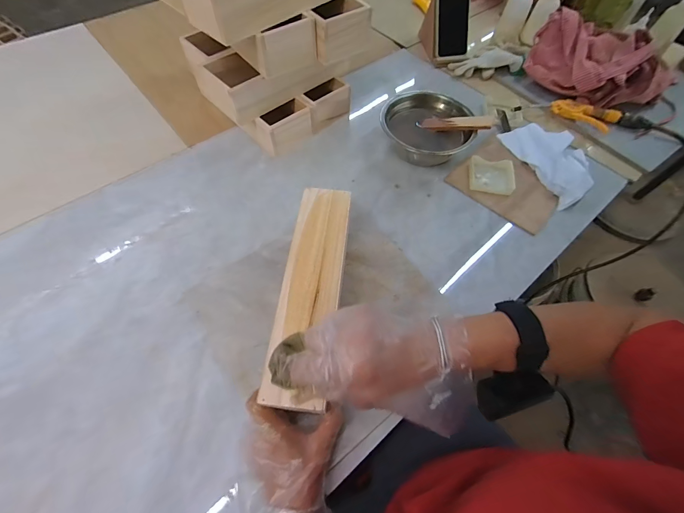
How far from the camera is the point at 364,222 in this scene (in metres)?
0.533

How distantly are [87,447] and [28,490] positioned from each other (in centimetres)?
6.3

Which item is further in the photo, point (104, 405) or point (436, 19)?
point (436, 19)

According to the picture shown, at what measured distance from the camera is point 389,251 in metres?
0.500

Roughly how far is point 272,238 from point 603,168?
64.0 centimetres

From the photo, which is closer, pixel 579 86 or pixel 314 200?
pixel 314 200

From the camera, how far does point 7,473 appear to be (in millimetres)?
359

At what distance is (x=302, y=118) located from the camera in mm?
599

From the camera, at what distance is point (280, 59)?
51.2 centimetres

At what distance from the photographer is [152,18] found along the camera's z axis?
2.831 ft

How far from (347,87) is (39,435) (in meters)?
0.703

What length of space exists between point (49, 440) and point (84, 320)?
144 mm

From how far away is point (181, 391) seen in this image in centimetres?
40.4

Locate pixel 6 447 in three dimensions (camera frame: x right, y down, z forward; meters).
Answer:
(-0.383, 0.218, 0.371)

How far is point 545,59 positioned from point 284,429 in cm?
92.3

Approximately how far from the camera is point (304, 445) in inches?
12.61

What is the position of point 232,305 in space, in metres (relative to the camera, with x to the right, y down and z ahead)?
(-0.155, 0.069, 0.451)

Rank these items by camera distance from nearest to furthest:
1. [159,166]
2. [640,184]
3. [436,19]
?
[159,166] → [436,19] → [640,184]

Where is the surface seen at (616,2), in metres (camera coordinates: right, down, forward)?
(0.673, -0.622, 0.762)

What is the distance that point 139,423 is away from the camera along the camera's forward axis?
38.6 centimetres

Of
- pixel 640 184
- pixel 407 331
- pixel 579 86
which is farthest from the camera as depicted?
pixel 640 184

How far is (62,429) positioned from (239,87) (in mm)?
519

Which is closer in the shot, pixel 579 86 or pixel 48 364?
pixel 48 364
